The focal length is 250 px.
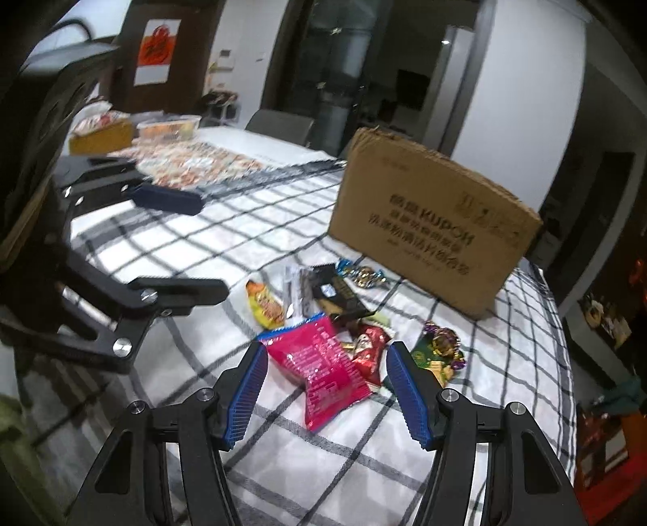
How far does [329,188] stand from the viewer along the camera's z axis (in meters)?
0.506

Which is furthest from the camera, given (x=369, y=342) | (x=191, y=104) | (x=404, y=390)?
(x=191, y=104)

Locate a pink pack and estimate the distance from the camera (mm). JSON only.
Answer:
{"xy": [324, 364], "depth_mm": 157}

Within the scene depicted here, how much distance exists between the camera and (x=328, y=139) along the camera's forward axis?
1653mm

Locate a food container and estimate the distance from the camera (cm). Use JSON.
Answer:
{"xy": [170, 126], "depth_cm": 62.5}

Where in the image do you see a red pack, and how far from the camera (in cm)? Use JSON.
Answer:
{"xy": [368, 344], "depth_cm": 19.2}

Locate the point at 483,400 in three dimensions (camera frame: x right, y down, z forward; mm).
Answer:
(150, 117, 185)

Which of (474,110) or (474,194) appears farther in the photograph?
(474,110)

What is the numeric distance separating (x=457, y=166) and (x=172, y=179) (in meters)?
0.521

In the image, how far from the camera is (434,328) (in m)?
0.212

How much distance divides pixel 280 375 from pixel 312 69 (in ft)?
6.816

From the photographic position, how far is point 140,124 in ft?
1.931

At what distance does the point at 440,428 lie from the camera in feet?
0.214

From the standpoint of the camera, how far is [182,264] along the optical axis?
233mm

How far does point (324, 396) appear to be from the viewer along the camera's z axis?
0.148 m

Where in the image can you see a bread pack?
(101,130)

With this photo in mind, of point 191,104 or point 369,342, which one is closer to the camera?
point 369,342

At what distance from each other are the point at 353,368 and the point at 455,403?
0.323ft

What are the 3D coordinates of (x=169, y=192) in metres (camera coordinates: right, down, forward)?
(-0.107, -0.058, 0.137)

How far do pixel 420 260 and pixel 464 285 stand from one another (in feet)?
0.204

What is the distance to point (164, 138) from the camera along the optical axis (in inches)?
25.13
